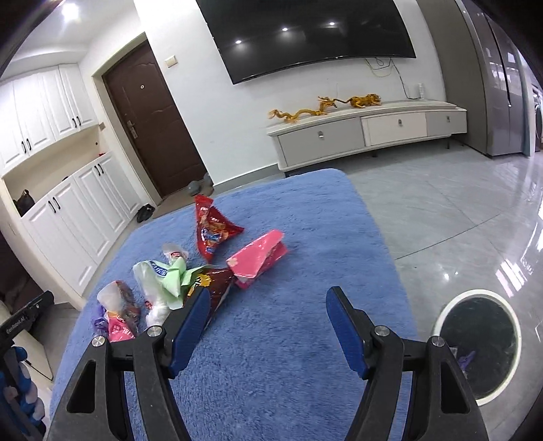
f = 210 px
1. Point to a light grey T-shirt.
no light grey T-shirt visible
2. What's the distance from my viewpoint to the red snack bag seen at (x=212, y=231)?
289mm
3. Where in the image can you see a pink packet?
(x=256, y=258)
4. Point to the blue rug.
(x=288, y=339)
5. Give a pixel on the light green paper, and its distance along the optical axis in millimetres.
(x=176, y=278), 212mm
